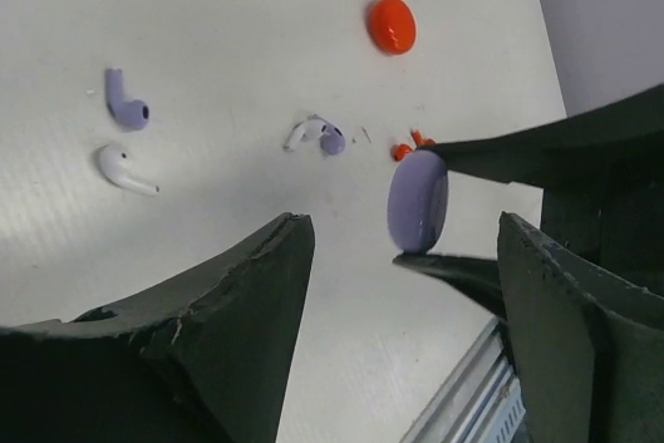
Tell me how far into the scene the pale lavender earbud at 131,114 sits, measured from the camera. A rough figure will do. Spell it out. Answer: Twenty-four centimetres.
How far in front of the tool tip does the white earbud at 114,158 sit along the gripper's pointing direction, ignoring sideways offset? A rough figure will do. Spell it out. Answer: Seven centimetres.
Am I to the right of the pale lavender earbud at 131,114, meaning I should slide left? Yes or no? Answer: Yes.
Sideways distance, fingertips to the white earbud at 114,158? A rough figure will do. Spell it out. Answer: Left fourteen centimetres.
